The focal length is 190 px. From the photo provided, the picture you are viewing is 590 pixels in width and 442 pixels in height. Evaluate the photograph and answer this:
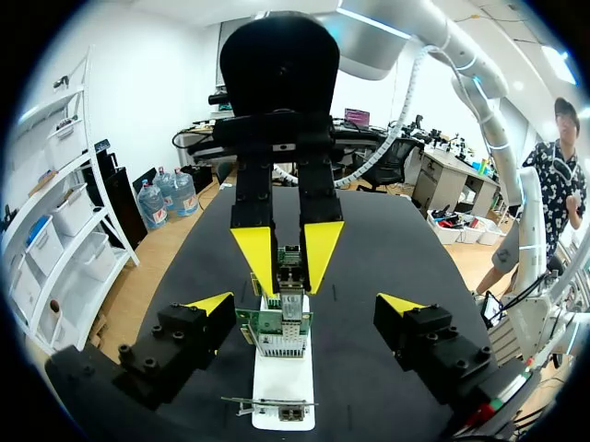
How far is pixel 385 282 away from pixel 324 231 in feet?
0.961

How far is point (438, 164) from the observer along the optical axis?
4.900ft

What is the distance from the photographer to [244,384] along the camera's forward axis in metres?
0.190

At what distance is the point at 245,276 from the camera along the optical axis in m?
0.347

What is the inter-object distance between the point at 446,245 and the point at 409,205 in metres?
1.490

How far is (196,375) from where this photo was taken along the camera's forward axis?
0.603 ft

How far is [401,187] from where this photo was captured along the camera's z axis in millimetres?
2602

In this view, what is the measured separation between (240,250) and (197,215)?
65.90 inches

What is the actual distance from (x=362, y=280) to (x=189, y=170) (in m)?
2.554

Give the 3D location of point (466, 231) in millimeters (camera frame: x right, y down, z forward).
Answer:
(1746, 68, 1539)

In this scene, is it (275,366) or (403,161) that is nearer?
(275,366)

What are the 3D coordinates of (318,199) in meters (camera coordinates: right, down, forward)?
(0.010, -0.017, 0.129)

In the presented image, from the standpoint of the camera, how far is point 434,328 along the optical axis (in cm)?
6.1

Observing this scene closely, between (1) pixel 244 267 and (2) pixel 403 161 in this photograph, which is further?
(2) pixel 403 161

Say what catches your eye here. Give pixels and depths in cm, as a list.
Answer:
- module (292, 277): 12.0 cm
- board (277, 330): 16.0 cm

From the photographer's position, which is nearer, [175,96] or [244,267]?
[244,267]

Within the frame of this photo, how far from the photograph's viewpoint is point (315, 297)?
1.056 feet

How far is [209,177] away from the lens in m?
2.367
